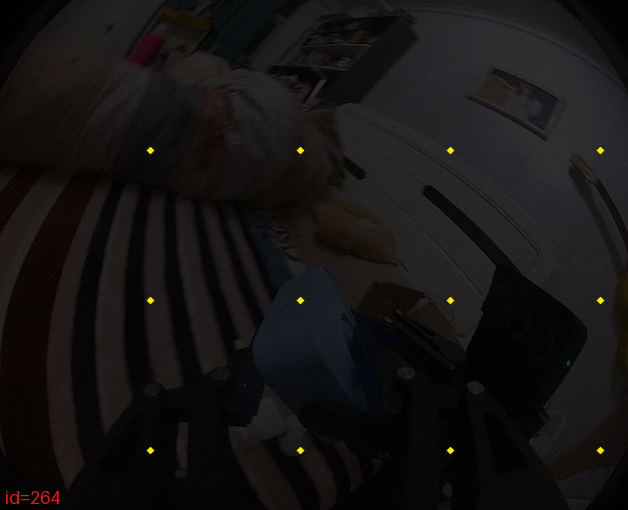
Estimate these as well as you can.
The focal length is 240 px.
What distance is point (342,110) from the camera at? 50.0 inches
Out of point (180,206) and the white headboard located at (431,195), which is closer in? point (180,206)
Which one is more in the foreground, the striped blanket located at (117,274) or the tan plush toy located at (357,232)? the striped blanket
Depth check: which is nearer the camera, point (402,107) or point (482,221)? point (482,221)
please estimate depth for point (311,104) 54.3 inches
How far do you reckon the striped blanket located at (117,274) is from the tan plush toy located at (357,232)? 21.6 inches
